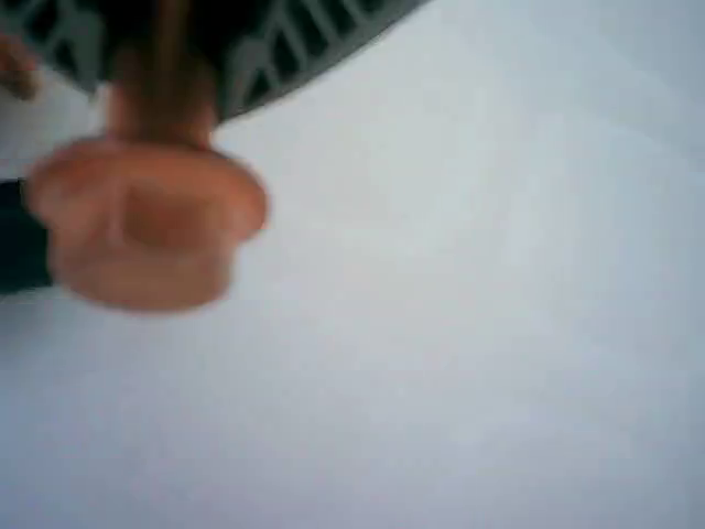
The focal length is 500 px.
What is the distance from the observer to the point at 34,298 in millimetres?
235

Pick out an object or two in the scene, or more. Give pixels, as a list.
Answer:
- bolt (142, 226)
